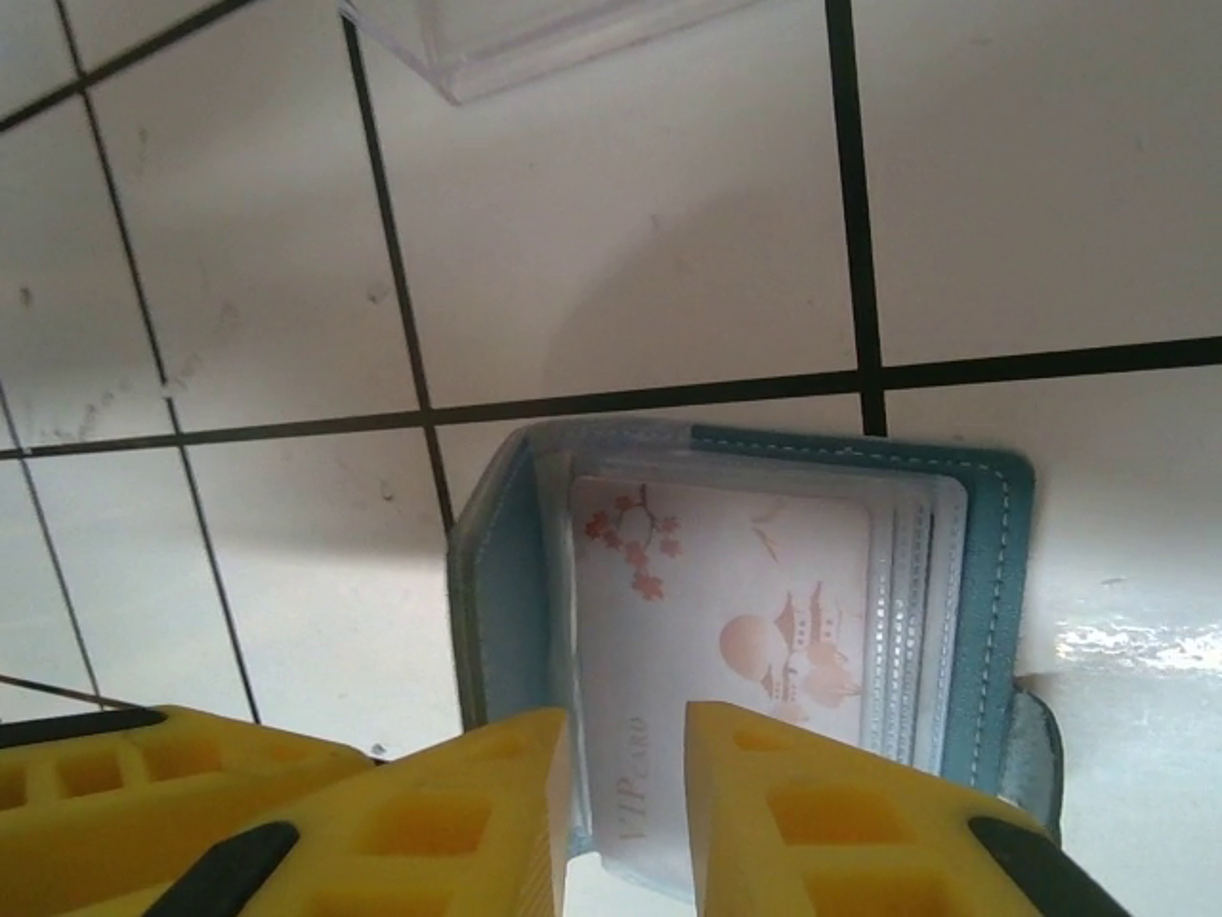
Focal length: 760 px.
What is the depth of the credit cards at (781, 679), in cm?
14.4
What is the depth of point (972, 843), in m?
0.058
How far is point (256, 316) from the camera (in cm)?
19.6
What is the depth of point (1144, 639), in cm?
11.8
